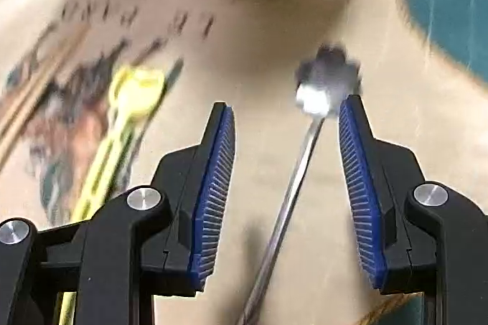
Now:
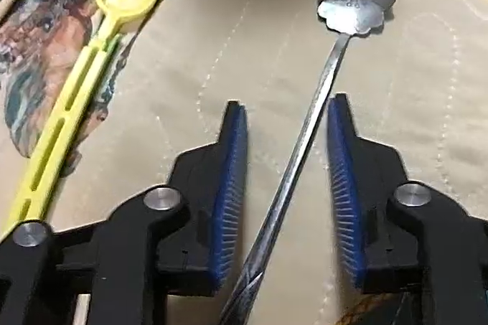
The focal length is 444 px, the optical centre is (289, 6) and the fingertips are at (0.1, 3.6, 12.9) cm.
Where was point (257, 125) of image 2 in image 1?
[245, 197]
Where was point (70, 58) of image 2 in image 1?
[92, 149]
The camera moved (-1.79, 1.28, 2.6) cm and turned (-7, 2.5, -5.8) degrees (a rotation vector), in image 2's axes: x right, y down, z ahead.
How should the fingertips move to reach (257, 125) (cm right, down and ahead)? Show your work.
Match in image 1: (245, 197)
Lens distortion: too large to triangulate
Depth ~ 12.9 cm
Right of the camera = (x - centre x) * depth / focal length = (257 - 289) * 12.9 / 444 = -0.9 cm
Down from the camera = (y - centre y) * depth / focal length = (125 - 6) * 12.9 / 444 = 3.5 cm
From the fingertips = (right, down, depth) - fingertips = (-0.9, 3.5, 12.9) - (0.1, 3.6, 12.9) = (-1.0, -0.1, 0.0) cm
Is that point where the fingertips would close? yes
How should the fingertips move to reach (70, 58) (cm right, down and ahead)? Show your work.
Match in image 1: (92, 149)
Lens distortion: too large to triangulate
Depth ~ 15.0 cm
Right of the camera ~ -8.1 cm
Down from the camera ~ 1.9 cm
From the fingertips = (right, down, depth) - fingertips = (-8.1, 1.9, 15.0) - (0.1, 3.6, 12.9) = (-8.2, -1.7, 2.1) cm
Is that point where the fingertips would close? no
